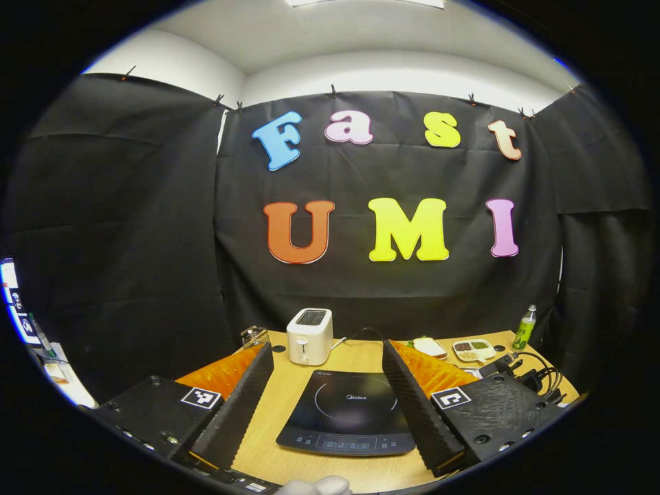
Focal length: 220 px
Operator: Tell me how far into the scene the point at (275, 331) sits, measured from the camera.
A) 182.4 cm
B) 45.0 cm
C) 367.3 cm
D) 90.6 cm
Robot: D) 90.6 cm
Operator: Distance of the point at (399, 303) from the lens?
A) 82.9 cm
B) 40.5 cm
Robot: A) 82.9 cm
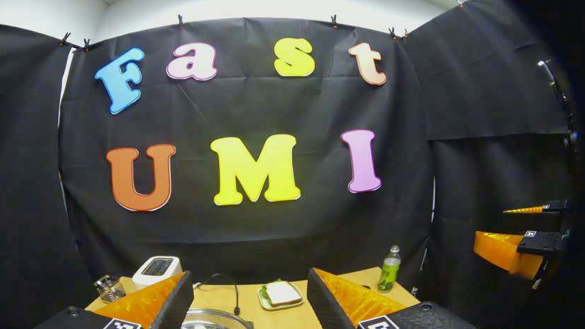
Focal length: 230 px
Operator: Tell me how far into the scene the point at (421, 260) sits, measured from the camera.
A) 49.9 cm
B) 89.1 cm
C) 159.0 cm
Robot: B) 89.1 cm
Operator: Distance of the point at (200, 160) from the lens?
A) 118.1 cm
B) 79.2 cm
C) 53.2 cm
Robot: B) 79.2 cm
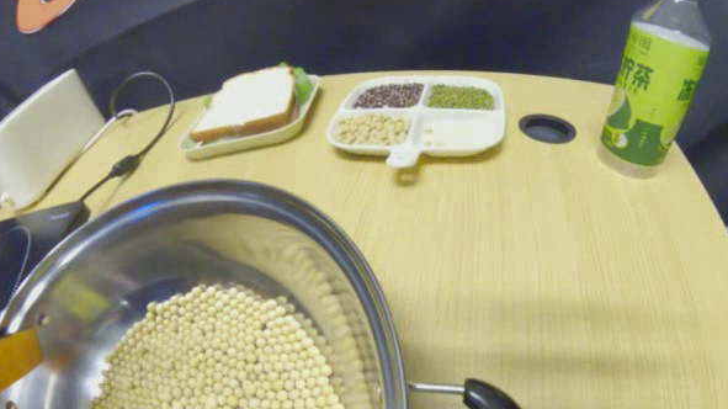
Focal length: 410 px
Operator: Tell me how far into the scene the point at (474, 312) sits, measured from the camera.
A) 3.7 cm
B) 12.1 cm
C) 6.7 cm
D) 22.0 cm
Robot: D) 22.0 cm
Operator: Distance of the point at (312, 303) from the lens?
A) 5.2 cm
B) 10.4 cm
C) 41.3 cm
D) 20.7 cm
Robot: D) 20.7 cm
